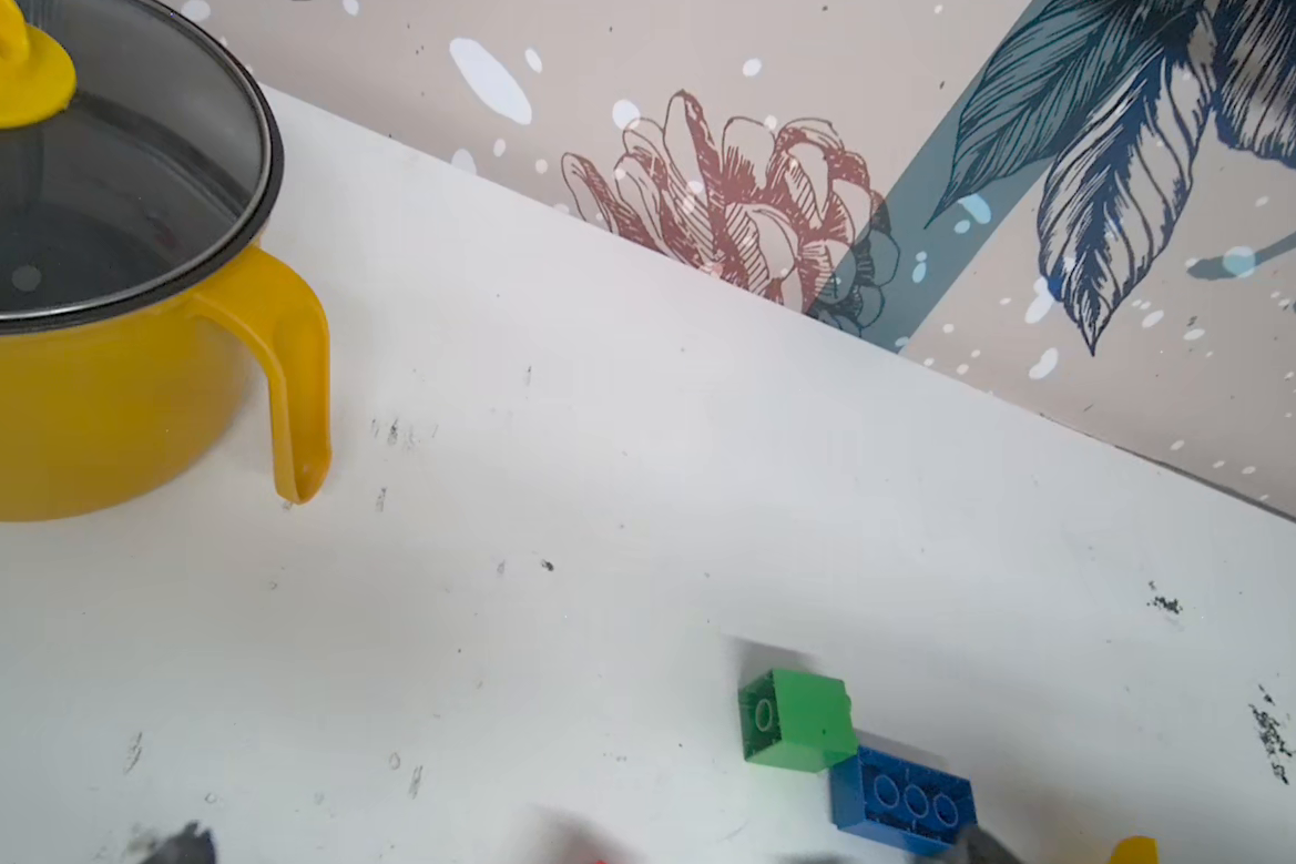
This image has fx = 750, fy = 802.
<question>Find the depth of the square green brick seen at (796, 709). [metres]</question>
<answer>The camera is 0.329 m from the square green brick seen at (796, 709).</answer>
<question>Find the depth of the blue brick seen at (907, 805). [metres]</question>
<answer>The camera is 0.335 m from the blue brick seen at (907, 805).</answer>
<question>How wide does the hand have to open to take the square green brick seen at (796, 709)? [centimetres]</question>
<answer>About 4.8 cm.</answer>
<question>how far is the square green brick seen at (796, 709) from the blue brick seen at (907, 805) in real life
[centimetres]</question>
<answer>approx 6.7 cm</answer>
